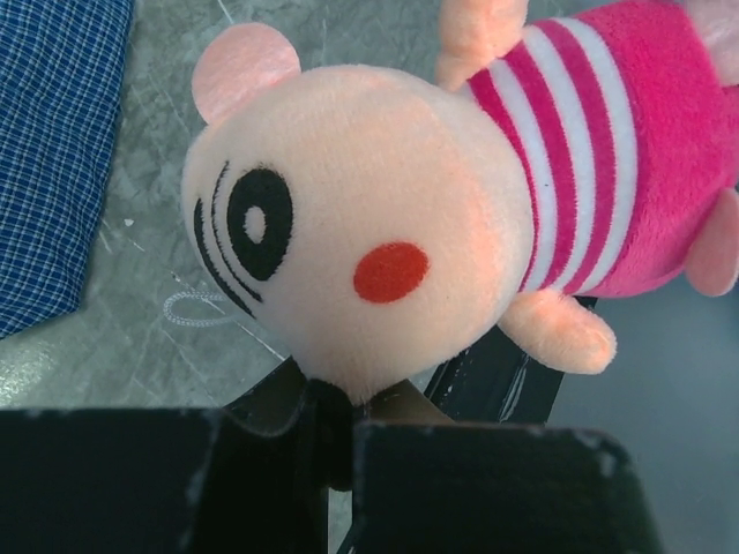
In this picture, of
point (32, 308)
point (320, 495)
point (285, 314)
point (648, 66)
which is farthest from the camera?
point (32, 308)

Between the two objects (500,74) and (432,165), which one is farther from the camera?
(500,74)

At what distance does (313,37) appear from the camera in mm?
387

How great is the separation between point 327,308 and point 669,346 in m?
0.58

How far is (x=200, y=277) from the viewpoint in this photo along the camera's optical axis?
309 millimetres

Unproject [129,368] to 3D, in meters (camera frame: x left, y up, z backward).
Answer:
(0.148, -0.055, -0.280)

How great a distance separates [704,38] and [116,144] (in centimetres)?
31.3

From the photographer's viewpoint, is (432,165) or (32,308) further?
(32,308)

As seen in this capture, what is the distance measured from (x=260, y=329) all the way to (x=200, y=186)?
0.784 feet

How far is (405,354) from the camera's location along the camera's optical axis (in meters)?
0.09

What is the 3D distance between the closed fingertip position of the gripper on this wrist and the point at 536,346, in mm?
59

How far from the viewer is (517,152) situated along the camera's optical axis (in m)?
0.11

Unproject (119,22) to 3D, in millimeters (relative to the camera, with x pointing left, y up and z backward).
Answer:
(160, 166, -288)

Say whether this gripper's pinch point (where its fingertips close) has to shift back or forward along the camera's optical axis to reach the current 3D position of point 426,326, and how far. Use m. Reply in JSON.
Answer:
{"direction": "back", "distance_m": 0.064}

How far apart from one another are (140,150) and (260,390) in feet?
0.90

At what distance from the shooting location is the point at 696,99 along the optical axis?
0.369ft

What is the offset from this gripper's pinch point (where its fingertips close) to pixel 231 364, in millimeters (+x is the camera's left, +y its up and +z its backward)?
(88, -40, -161)

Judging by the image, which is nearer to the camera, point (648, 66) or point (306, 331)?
point (306, 331)

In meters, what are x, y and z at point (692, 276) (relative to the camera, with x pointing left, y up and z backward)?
(-0.091, 0.001, -0.126)

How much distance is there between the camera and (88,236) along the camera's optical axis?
0.27 m

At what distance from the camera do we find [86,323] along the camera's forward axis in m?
0.27

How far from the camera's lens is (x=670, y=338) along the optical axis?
0.54 meters

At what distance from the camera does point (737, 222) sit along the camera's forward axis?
114mm

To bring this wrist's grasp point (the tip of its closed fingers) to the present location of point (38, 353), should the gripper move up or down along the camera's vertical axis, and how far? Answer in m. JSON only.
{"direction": "down", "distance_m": 0.025}

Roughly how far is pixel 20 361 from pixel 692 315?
0.66 metres

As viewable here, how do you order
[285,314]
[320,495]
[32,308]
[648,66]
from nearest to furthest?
1. [320,495]
2. [285,314]
3. [648,66]
4. [32,308]

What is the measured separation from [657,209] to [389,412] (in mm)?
91
